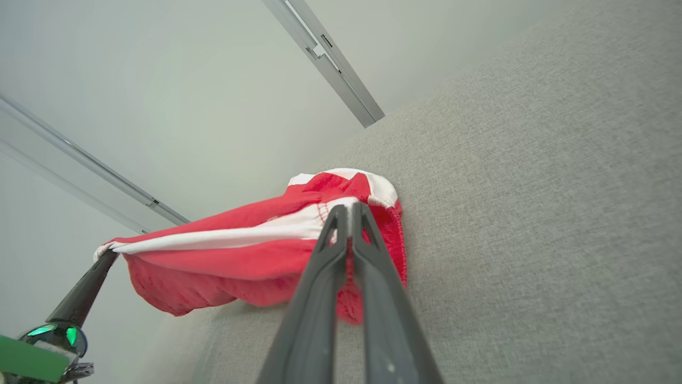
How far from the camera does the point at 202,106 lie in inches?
31.59

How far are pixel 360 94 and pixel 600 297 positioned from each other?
675mm

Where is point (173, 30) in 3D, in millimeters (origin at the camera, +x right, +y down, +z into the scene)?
(-427, -410, 653)

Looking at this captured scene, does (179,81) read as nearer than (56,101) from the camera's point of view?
Yes

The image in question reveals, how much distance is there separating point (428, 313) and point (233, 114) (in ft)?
2.66

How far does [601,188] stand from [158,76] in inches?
38.03

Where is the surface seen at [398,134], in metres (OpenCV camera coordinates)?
(0.075, -0.074, 0.341)

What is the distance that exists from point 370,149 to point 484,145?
0.16 meters

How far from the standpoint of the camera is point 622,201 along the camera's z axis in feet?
0.45

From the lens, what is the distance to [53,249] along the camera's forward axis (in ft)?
2.32

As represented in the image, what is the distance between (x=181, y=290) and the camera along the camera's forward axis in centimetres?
25.1

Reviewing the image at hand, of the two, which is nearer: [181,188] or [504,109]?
[504,109]

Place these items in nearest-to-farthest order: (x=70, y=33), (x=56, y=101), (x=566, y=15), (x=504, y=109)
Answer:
1. (x=504, y=109)
2. (x=566, y=15)
3. (x=70, y=33)
4. (x=56, y=101)

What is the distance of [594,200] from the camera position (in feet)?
0.48

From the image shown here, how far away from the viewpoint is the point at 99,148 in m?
0.98

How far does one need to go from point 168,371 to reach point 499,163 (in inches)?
18.51

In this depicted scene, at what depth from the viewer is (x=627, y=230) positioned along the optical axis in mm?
127

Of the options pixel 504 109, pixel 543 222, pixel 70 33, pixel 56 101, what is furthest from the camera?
pixel 56 101

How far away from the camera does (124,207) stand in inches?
40.86

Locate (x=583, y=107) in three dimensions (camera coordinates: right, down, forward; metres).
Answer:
(0.178, -0.061, 0.187)

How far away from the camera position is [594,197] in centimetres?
14.6

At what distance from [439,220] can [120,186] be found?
1.32 metres

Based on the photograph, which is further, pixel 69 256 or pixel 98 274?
pixel 69 256
